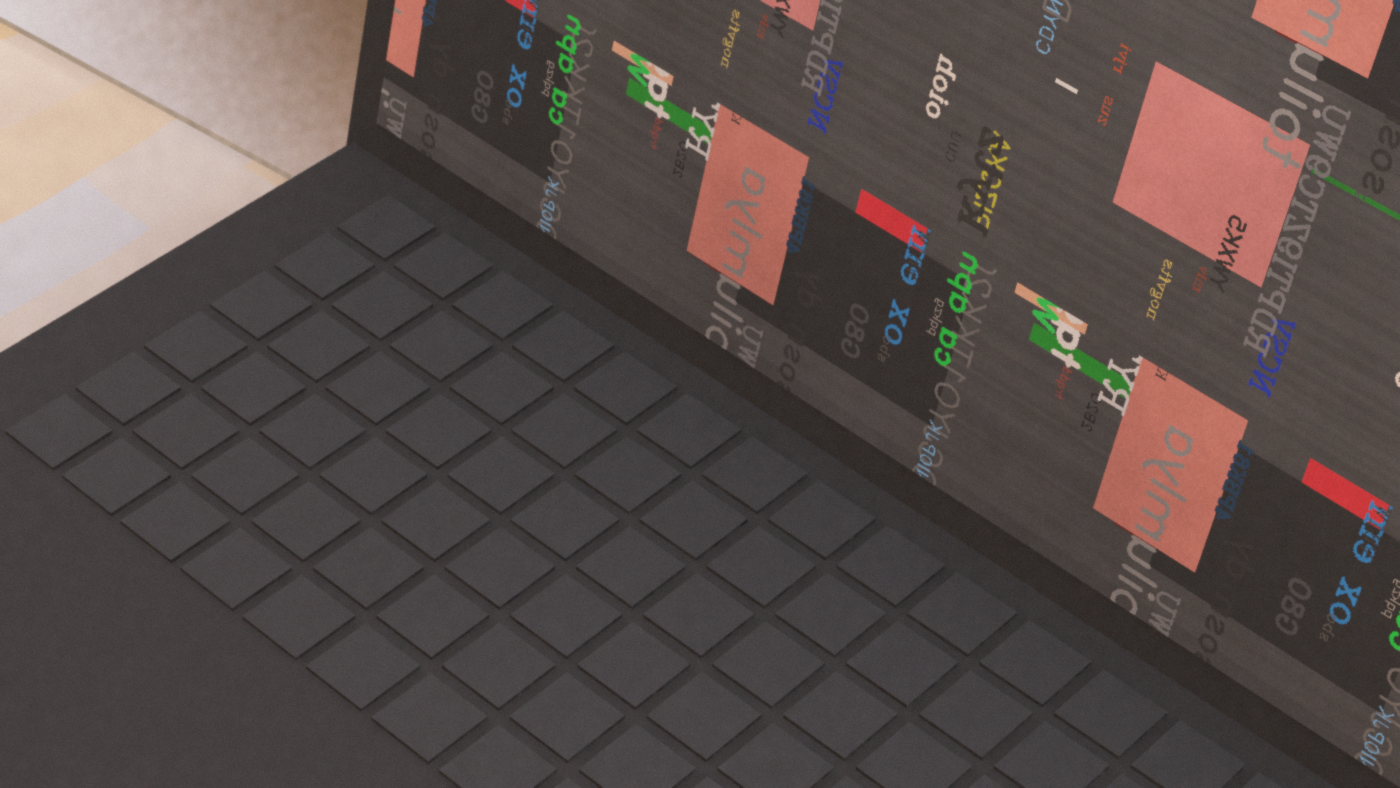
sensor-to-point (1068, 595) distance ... 63.7 centimeters.
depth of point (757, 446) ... 66.8 centimeters.
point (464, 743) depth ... 60.7 centimeters.
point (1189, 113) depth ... 57.9 centimeters.
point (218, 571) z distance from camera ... 63.6 centimeters.
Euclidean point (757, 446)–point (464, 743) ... 10.2 centimeters.
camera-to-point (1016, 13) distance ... 59.9 centimeters.
